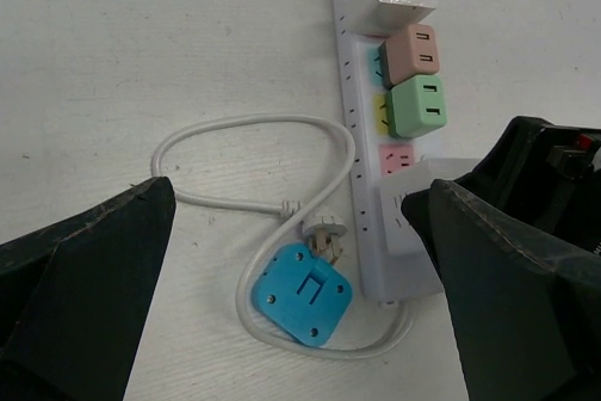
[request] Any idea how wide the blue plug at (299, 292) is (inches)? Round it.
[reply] Around 3 inches, I'd say.
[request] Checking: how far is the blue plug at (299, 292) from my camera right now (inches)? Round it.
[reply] Its depth is about 13 inches.
